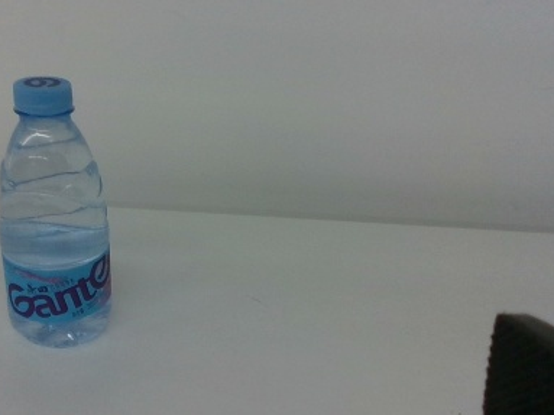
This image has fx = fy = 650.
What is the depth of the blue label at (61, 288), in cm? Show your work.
Real span ≈ 6.6 cm
Edge pixels: (8, 291), (110, 286)
Span in pixels = √((110 − 8)² + (291 − 286)²) = 102 px
Depth = focal length × real span ÷ span in pixels = 650 × 6.6 ÷ 102 = 42.1 cm
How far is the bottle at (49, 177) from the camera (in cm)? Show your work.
Real span ≈ 17.1 cm
Edge pixels: (42, 78), (62, 346)
Span in pixels = √((62 − 42)² + (346 − 78)²) = 269 px
Depth = focal length × real span ÷ span in pixels = 650 × 17.1 ÷ 269 = 41.3 cm
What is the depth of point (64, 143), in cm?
38.8
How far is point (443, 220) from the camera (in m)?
0.661
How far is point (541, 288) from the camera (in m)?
0.524
